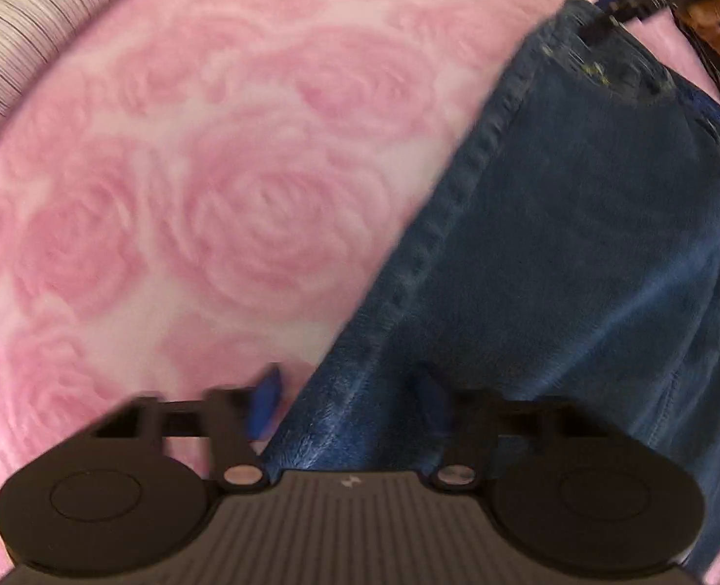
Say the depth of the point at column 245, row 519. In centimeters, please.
Around 5.1 cm.
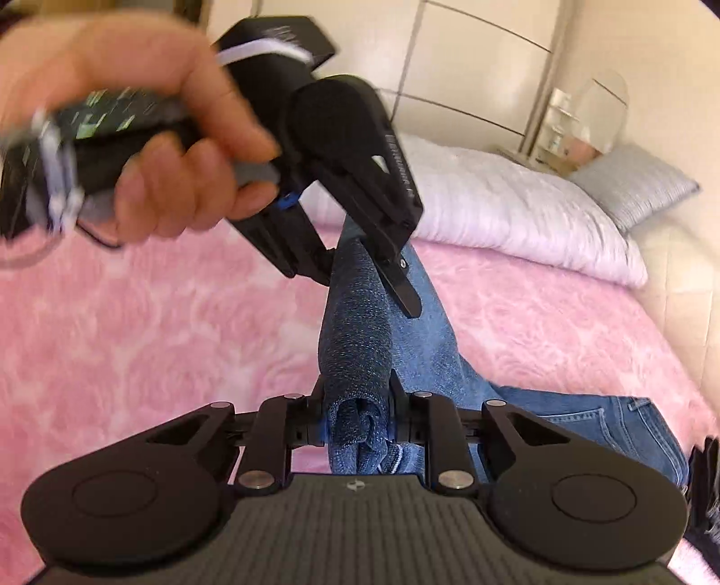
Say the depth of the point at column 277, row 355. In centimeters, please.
Around 39.8 cm.
